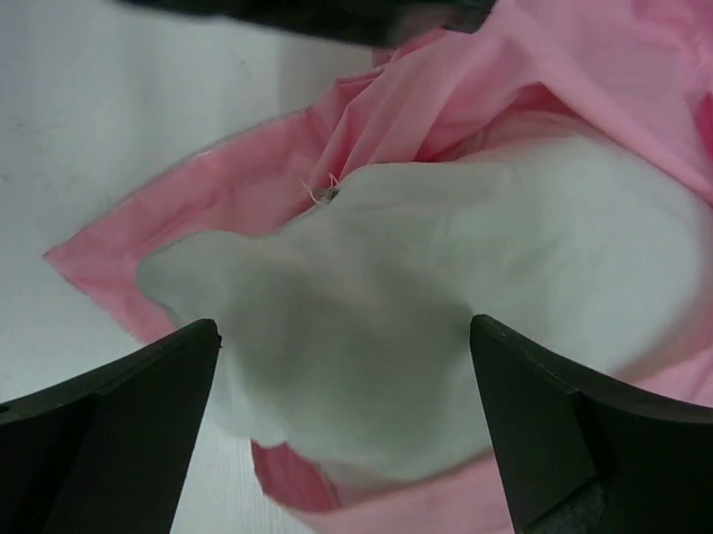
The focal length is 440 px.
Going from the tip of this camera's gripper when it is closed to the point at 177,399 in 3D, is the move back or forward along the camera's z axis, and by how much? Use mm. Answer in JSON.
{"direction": "back", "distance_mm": 31}

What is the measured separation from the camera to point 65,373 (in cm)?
23.5

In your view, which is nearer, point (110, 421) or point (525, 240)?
point (110, 421)

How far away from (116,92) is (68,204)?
0.067 metres

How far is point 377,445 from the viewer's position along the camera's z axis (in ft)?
0.514

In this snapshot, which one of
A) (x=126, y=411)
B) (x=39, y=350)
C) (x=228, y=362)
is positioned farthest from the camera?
(x=39, y=350)

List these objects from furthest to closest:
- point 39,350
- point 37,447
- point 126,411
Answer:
point 39,350
point 126,411
point 37,447

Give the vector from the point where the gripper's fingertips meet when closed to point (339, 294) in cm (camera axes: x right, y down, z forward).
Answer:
(-0.2, -1.0, 0.2)

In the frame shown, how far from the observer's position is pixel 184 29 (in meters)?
0.261

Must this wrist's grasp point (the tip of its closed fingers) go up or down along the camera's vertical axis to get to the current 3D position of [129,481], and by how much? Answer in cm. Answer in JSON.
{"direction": "down", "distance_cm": 2.6}

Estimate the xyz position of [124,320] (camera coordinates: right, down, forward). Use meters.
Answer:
(-0.130, 0.029, 0.245)

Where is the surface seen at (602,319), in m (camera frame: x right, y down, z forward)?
(0.097, 0.021, 0.177)

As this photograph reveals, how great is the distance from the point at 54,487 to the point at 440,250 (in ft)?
0.394

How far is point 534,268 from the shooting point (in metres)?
0.164

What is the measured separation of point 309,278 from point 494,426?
0.074 meters

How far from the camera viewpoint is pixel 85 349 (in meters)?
0.239

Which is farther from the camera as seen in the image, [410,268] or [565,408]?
[410,268]

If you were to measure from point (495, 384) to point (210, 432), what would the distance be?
198 mm

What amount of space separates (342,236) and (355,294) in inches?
0.82

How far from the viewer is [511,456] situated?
0.370 ft

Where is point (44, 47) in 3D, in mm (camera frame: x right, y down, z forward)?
(-166, -116, 232)

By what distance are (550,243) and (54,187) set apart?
245 mm

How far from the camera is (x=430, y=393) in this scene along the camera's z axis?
6.05 inches

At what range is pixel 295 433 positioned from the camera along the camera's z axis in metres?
0.155

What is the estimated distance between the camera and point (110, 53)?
0.245 metres

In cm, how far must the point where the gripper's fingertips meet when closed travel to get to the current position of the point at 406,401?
3.5

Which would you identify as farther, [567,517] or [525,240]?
[525,240]
